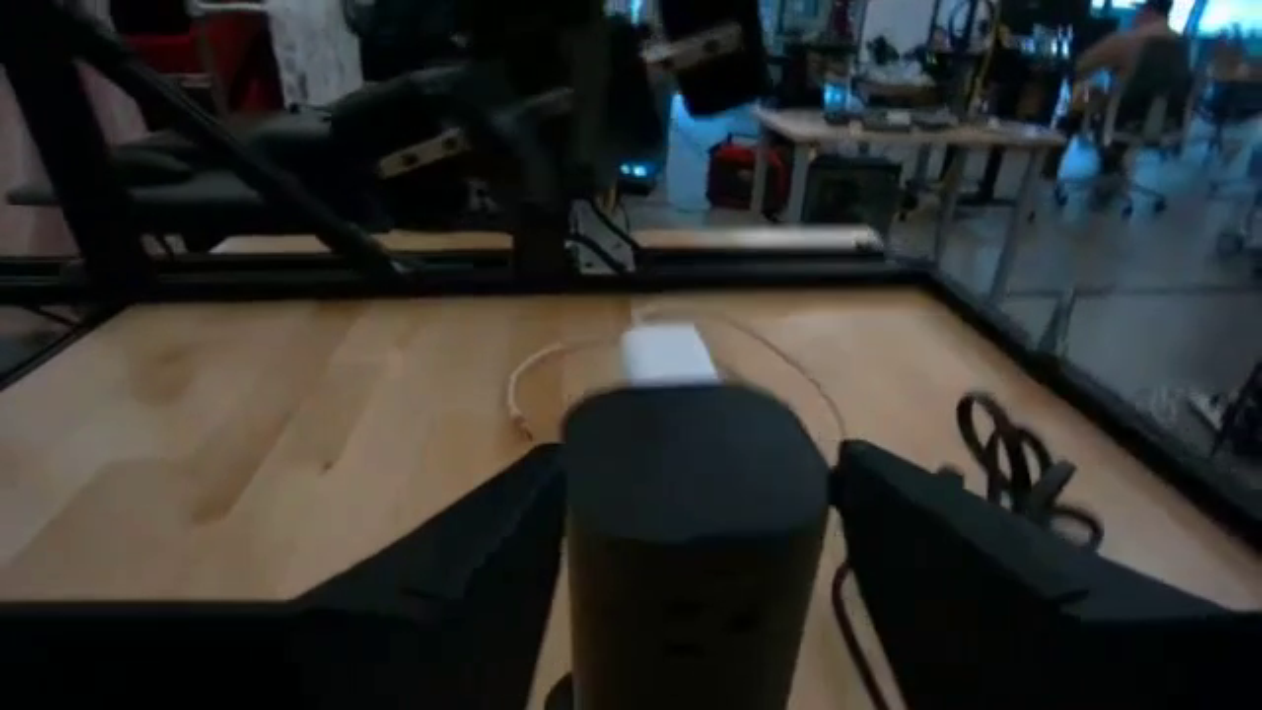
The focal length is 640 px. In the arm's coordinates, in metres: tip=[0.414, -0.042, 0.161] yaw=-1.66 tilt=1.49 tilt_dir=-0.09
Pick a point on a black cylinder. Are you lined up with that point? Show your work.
Black cylinder: at (695, 462)
Where the gripper would land if lowered straight down: (691, 556)
Offset right in the image: about 0.002 m
Offset up in the image: about 0.020 m
Image right, in the arm's axes = (cos(yaw), sin(yaw)) = (cos(-1.66), sin(-1.66)) = (-0.089, -0.996)
Image up, in the arm's axes = (-sin(yaw), cos(yaw)) = (0.996, -0.089)
Move = offset right * image right + offset up * image up = 0.002 * (-0.089, -0.996) + 0.020 * (0.996, -0.089) = (0.020, -0.004) m
Goal = tip + move = (0.414, -0.042) + (0.020, -0.004) = (0.434, -0.046) m
Length of the move = sqrt(0.020^2 + (-0.004)^2) = 0.02040 m
Lined up (within 0.02 m)? 0.02040 >= 0.02, so no
